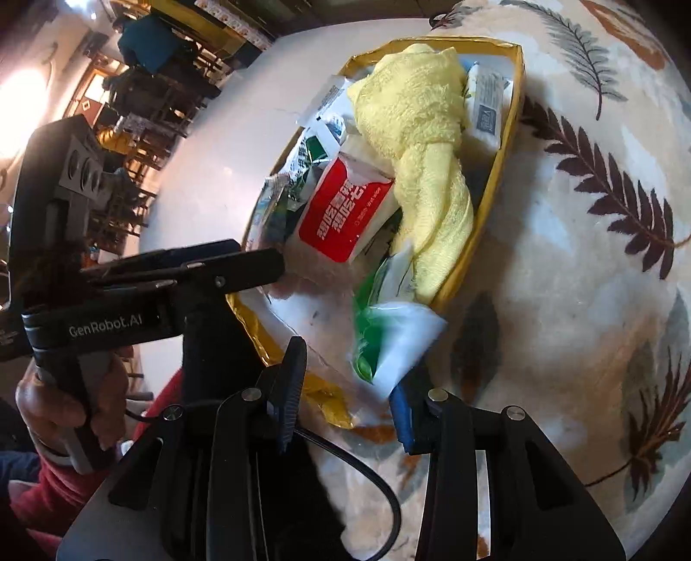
What is the distance between the camera and point (198, 143)? No need to be exact. Don't use digits. One hundred seventy-four centimetres
How distant is point (179, 195) from point (383, 181)? No need to be exact. Don't use digits. Two hundred eight centimetres
Which one is farther, camera-wise: point (219, 141) or the shiny gold-foil box at (516, 86)? Point (219, 141)
What's the camera depth reading for point (373, 451)? No need to be exact. Don't use digits. Seventeen centimetres
Measured from the camera, is point (179, 195) farther than point (290, 156)? Yep
